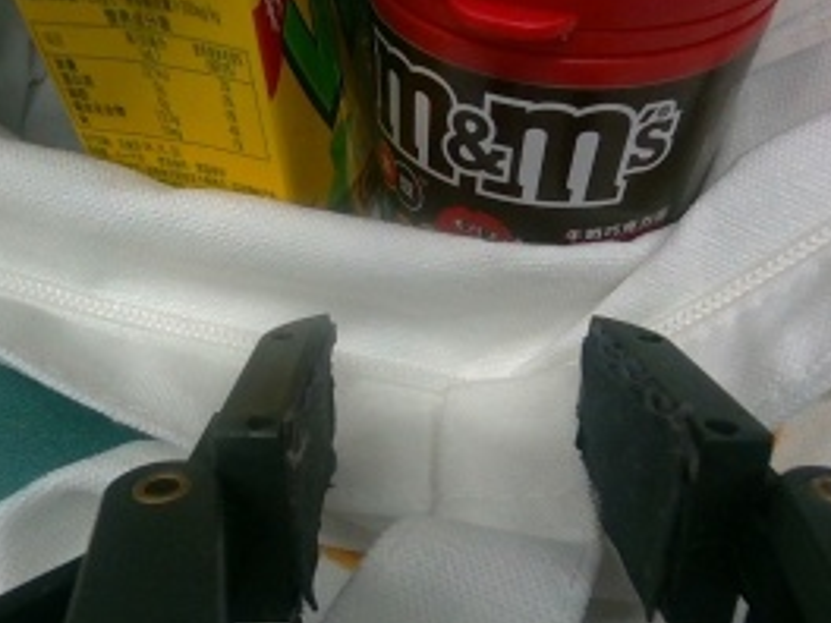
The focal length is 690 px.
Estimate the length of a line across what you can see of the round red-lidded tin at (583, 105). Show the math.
Real span ~ 5.6 cm
Edge pixels: (376, 105), (728, 105)
Span in pixels = 728 - 376 = 352 px
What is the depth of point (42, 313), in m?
0.121
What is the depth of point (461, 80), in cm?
9.7
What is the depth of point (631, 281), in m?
0.106
